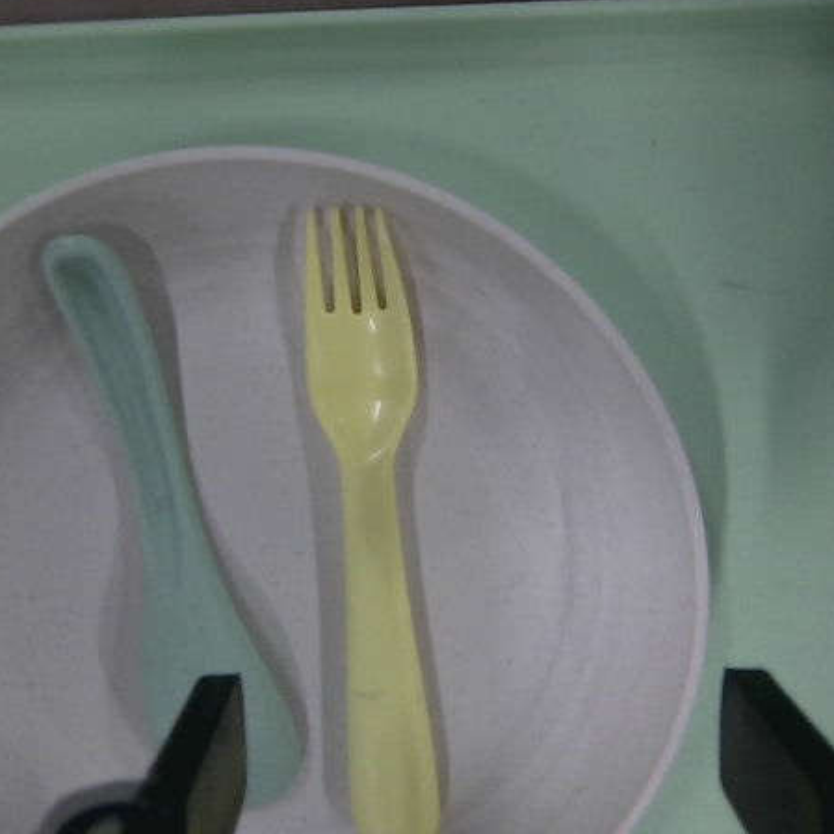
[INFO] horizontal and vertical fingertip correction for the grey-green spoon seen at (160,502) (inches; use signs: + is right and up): (-2.9, 1.0)
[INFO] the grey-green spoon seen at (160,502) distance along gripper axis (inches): 2.0
